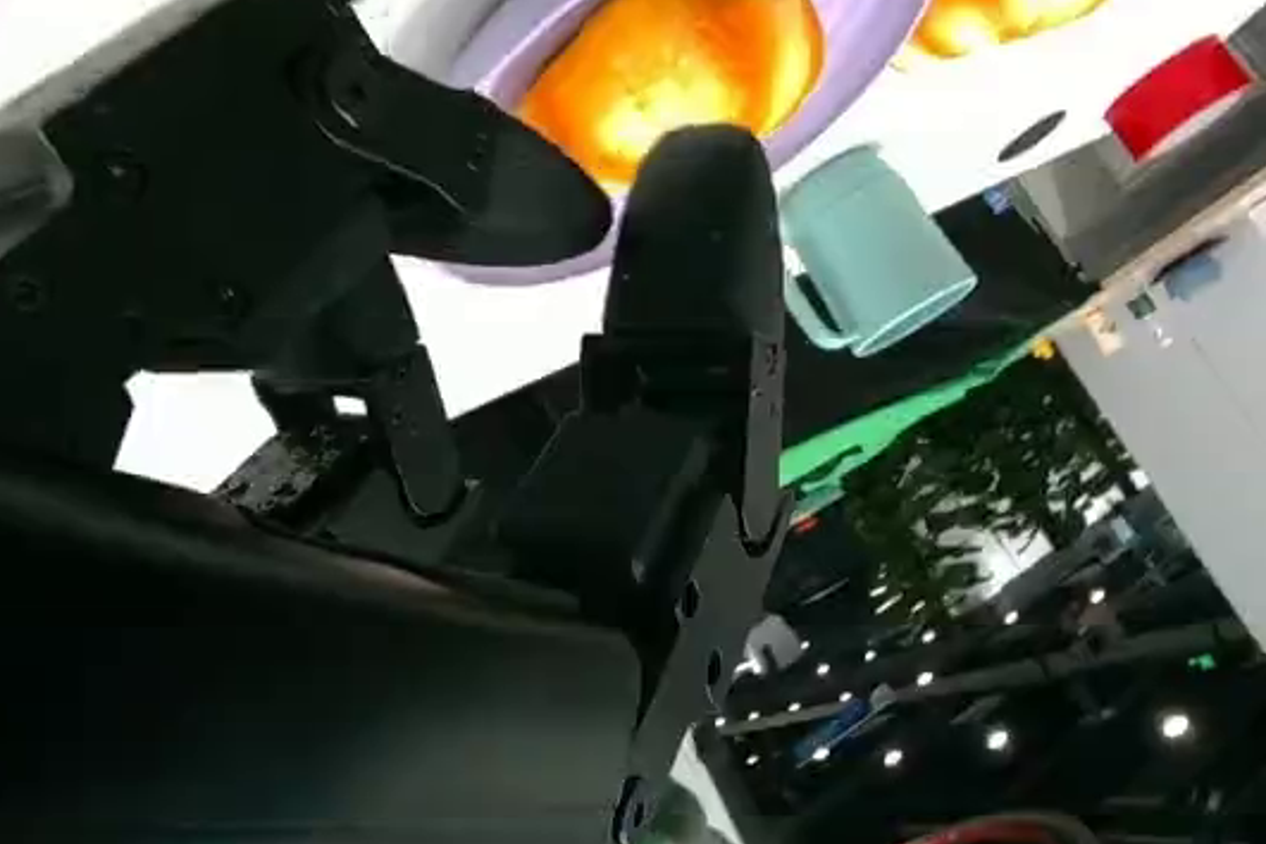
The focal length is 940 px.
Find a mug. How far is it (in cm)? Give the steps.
Pixel: (885, 272)
Edges: (804, 176), (910, 335)
Size in pixels = √((910 - 804)² + (335 - 176)²) = 191 px
True size ≈ 10.9 cm
Distance from the camera = focal length · true size / size in pixels = 940 · 10.9 / 191 = 53.6 cm
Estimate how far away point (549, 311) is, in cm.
49.2
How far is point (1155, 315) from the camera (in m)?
2.381
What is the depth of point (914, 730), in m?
4.904
